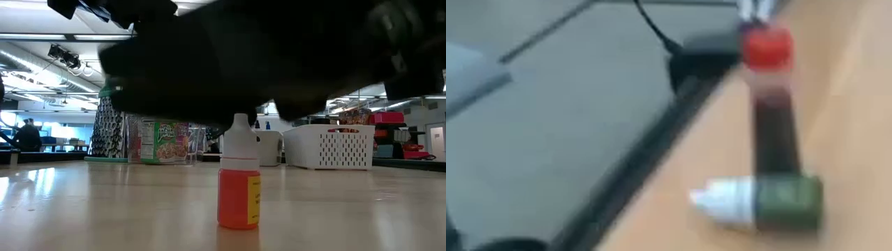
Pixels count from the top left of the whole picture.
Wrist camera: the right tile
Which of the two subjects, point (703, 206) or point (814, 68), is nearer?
point (703, 206)

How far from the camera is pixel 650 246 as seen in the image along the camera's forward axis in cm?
19.8

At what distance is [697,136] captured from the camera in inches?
10.16

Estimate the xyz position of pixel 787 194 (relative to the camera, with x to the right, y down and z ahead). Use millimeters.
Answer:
(42, 24, 185)

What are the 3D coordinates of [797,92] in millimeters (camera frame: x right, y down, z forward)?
(66, -16, 277)

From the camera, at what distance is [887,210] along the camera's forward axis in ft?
0.632

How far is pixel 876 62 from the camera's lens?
29.1 centimetres

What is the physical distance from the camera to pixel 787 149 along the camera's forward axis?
192mm

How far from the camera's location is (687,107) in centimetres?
28.2

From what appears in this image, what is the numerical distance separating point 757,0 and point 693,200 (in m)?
0.197

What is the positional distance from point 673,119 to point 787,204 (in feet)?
0.340

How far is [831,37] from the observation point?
328mm

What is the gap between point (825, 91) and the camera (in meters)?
0.274

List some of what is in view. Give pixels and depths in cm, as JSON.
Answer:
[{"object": "red cap", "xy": [767, 47], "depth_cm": 17.7}]

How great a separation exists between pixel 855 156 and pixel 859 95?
2.02 inches

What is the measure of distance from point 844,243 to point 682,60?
0.166 m
